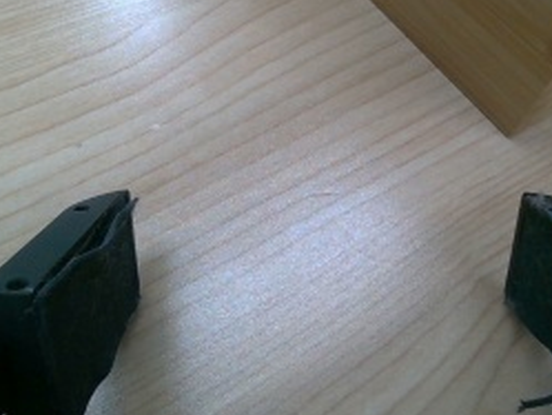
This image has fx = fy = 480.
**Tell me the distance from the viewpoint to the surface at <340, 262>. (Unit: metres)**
0.107 meters

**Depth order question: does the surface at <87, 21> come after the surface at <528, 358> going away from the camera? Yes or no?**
yes

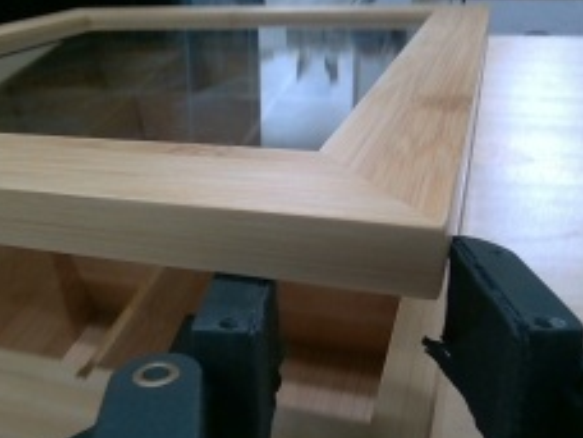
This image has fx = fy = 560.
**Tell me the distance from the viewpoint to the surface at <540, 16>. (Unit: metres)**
1.883 meters

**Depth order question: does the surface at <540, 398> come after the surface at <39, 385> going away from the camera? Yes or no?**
no

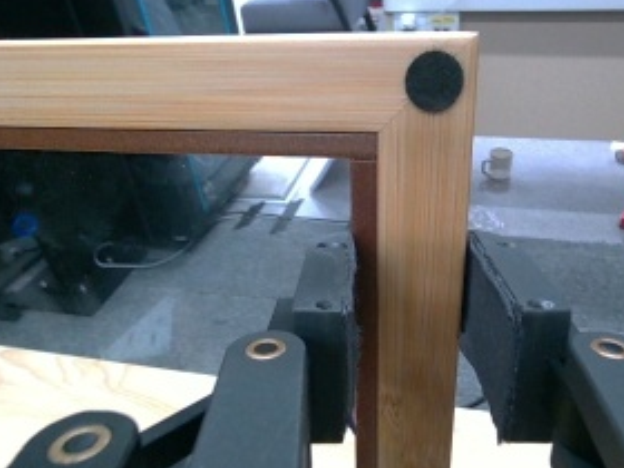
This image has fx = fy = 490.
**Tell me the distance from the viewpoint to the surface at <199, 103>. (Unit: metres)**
0.099 meters

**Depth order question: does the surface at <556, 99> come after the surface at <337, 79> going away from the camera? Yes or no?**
yes

